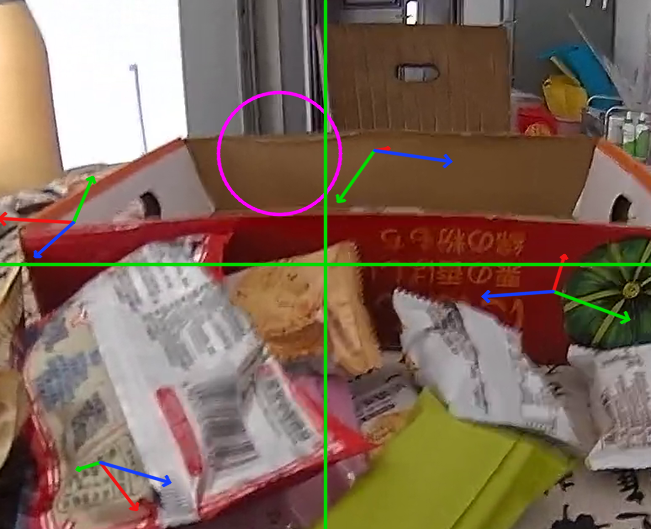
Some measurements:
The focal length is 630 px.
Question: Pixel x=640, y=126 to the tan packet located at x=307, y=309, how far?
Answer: ~192.7cm

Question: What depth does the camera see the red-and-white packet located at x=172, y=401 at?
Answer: ~16.1cm

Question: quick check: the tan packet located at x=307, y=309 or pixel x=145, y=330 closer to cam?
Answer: pixel x=145, y=330

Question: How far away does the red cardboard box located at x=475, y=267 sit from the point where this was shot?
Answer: ~25.6cm

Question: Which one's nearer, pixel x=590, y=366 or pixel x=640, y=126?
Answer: pixel x=590, y=366

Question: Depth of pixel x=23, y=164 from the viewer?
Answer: ~70.4cm

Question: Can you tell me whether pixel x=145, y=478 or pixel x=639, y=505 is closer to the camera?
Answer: pixel x=145, y=478

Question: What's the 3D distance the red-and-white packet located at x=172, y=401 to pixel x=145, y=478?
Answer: ~2.3cm

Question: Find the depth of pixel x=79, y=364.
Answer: ~18.3cm

